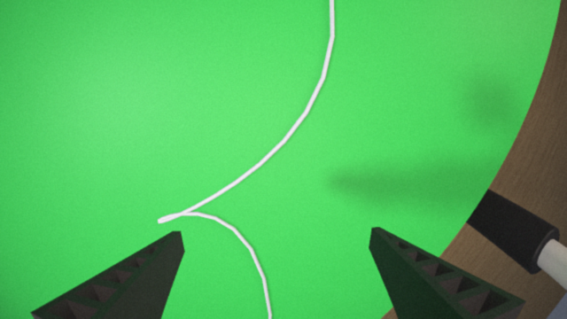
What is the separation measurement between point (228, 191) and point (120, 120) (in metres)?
0.115

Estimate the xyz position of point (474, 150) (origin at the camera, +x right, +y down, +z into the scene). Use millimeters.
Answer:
(197, -10, 219)

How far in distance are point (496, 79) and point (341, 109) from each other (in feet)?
0.601

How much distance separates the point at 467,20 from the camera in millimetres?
186

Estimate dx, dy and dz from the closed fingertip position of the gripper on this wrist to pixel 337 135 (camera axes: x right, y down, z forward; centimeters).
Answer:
(4.7, -5.5, 10.2)

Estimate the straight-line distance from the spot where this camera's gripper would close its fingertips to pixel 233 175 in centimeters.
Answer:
11.5

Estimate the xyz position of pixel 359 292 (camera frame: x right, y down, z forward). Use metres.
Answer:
(0.084, 0.147, 0.254)

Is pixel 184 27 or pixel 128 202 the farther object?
pixel 128 202

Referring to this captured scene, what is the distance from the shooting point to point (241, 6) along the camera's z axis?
179 millimetres

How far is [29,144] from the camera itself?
19.3 cm

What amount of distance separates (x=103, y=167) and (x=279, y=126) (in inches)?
6.68

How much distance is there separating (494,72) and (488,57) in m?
0.018

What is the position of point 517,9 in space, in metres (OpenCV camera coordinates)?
(0.275, -0.176, 0.180)

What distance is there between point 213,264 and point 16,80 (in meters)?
0.309

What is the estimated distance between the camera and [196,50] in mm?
186

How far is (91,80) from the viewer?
0.605 ft

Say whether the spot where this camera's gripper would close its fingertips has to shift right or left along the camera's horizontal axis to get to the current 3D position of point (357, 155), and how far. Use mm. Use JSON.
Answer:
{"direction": "right", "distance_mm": 65}

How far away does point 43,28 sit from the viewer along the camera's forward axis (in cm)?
16.4

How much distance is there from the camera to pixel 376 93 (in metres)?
0.202

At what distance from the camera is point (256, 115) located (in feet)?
0.662

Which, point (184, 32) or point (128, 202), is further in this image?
point (128, 202)

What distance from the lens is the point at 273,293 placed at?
9.75 inches
